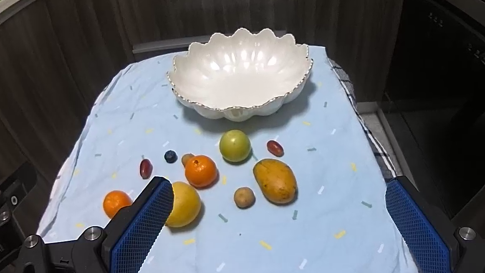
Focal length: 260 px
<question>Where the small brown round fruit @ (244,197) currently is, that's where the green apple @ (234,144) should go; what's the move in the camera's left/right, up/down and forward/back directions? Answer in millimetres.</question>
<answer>Right by 20 millimeters / down by 63 millimeters / back by 52 millimeters</answer>
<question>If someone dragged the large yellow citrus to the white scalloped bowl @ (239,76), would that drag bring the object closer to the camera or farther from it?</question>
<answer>Farther</answer>
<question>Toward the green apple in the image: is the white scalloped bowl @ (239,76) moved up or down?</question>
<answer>Down</answer>
